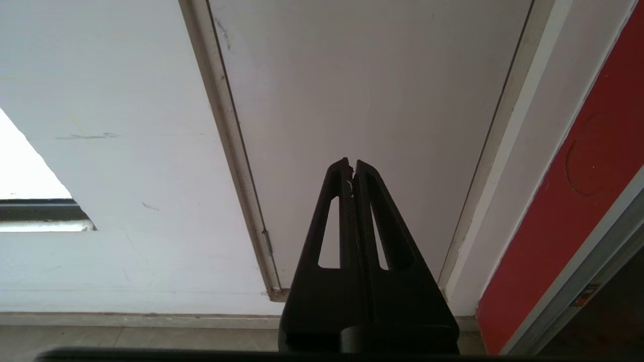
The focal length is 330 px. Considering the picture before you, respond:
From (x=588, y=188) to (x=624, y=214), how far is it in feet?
0.37

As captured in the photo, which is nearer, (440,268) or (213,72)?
(213,72)

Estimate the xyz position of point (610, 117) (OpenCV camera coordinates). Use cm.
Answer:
(64.4, -15.2, 73.0)

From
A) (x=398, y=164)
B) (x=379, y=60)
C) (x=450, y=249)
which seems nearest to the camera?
(x=379, y=60)

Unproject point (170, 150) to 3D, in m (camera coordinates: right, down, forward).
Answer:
(-0.461, -0.106, 0.974)

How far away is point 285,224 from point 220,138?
44.4cm

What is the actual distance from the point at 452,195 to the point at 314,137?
52.1 cm

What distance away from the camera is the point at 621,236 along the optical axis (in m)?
0.75

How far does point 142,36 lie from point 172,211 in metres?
0.59

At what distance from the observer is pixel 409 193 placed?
3.603 ft

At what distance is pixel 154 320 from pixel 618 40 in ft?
6.76

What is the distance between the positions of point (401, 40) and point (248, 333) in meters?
1.51

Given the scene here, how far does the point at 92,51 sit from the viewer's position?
797 mm

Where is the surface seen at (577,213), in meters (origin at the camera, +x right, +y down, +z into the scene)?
(0.662, 0.075, 0.847)

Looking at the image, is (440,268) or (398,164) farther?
(440,268)

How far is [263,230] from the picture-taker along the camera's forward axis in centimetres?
124.1

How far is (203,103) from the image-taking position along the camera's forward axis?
861 mm

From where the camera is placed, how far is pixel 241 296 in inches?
59.27

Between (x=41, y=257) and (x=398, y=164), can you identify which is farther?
(x=41, y=257)

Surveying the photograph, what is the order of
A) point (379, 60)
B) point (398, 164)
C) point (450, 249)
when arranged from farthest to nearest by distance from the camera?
point (450, 249), point (398, 164), point (379, 60)

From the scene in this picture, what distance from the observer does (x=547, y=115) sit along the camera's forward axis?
0.84 meters

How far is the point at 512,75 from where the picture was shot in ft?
2.68

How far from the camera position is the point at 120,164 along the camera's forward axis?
1.02 m
